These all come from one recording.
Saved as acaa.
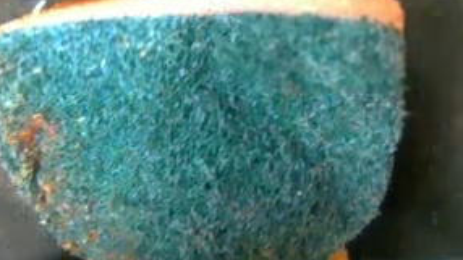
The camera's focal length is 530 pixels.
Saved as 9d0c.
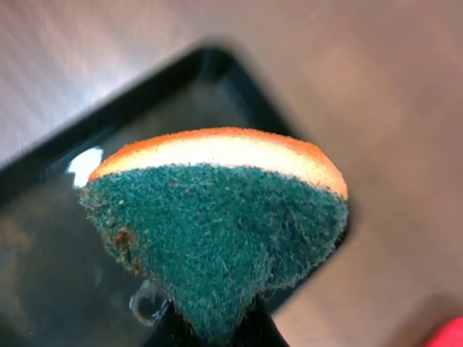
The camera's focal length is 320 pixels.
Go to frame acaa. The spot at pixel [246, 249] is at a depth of 3.1 inches.
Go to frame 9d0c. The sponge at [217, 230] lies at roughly 2.5 inches from the camera.
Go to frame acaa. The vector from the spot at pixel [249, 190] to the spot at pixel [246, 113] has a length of 0.4 inches.
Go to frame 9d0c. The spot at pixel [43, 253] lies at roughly 8.7 inches from the camera.
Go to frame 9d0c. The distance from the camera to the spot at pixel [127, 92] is 9.9 inches.
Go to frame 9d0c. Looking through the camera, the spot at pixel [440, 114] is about 13.8 inches away.
